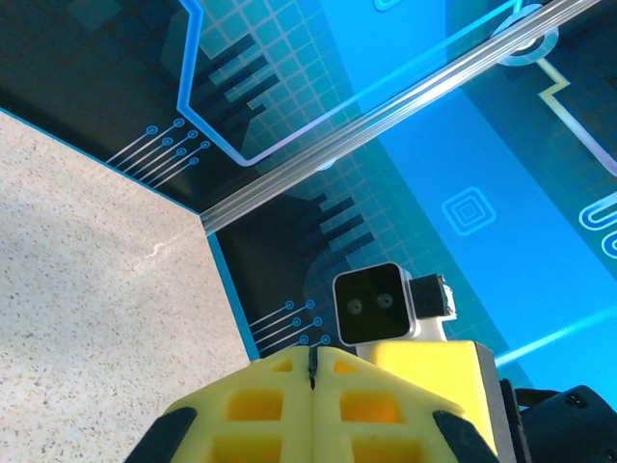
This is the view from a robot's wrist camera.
depth at the spot at column 512, row 413 - 15.5 cm
camera proximity the spot at column 71, row 358 vs the spot at column 310, row 52 - The spot at column 71, row 358
depth of the spot at column 425, row 139 - 75.3 cm
range to the spot at column 326, row 159 - 80.4 cm
